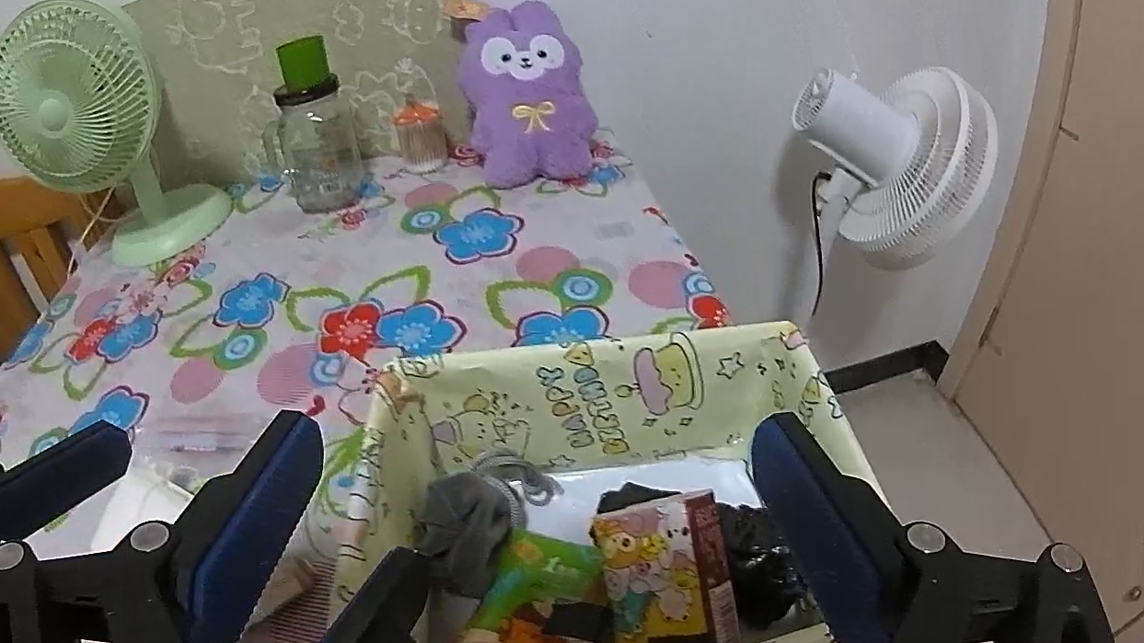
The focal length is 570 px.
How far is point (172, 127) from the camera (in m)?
0.634
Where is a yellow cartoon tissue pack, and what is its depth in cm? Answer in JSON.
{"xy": [665, 563], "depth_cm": 19.3}
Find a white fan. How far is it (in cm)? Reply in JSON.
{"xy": [916, 147], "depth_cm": 57.6}
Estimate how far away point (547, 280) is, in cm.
45.6
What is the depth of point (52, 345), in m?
0.423
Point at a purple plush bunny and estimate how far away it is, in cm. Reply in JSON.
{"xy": [522, 64], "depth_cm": 57.9}
